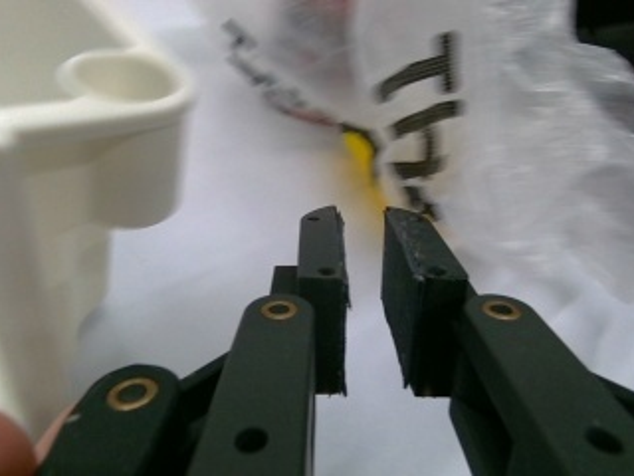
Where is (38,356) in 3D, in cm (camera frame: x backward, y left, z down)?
(-6.4, 4.2, 1.8)

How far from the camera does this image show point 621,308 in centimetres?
19.9

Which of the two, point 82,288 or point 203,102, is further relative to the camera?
point 203,102

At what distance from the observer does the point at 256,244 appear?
0.164 metres

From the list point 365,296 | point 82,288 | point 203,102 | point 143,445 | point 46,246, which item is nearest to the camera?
point 143,445

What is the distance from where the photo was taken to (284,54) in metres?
0.204

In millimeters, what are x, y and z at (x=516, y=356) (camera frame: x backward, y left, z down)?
(-62, -29, 17)

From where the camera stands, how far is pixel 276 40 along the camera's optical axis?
202 mm

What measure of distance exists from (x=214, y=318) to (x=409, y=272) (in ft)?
0.252

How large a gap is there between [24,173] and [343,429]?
0.102m

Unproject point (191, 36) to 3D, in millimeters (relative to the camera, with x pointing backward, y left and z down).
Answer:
(-263, 77, -124)

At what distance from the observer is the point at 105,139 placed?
6.3 cm

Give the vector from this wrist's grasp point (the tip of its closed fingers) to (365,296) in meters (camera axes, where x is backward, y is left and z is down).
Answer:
(-0.047, -0.008, 0.014)

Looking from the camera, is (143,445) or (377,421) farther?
(377,421)

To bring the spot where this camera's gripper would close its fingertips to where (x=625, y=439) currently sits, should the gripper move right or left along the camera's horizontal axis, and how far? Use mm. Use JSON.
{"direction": "right", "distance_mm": 24}

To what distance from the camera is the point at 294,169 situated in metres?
0.202

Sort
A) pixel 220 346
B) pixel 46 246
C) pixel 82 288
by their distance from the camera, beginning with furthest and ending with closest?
pixel 220 346 > pixel 82 288 > pixel 46 246

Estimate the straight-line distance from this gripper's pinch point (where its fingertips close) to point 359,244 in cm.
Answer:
6.6

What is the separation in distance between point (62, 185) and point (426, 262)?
2.49 inches

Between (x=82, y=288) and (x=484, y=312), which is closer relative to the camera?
(x=484, y=312)

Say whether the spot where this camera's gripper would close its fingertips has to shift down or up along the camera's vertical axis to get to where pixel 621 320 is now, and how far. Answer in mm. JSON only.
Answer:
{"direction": "down", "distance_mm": 30}

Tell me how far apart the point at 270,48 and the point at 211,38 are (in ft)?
0.272

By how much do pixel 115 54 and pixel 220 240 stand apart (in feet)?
0.313

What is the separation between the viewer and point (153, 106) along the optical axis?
0.210 ft

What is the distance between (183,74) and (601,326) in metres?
0.197

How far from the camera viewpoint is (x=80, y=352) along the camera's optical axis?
11.9cm

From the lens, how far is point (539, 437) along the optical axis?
0.049m
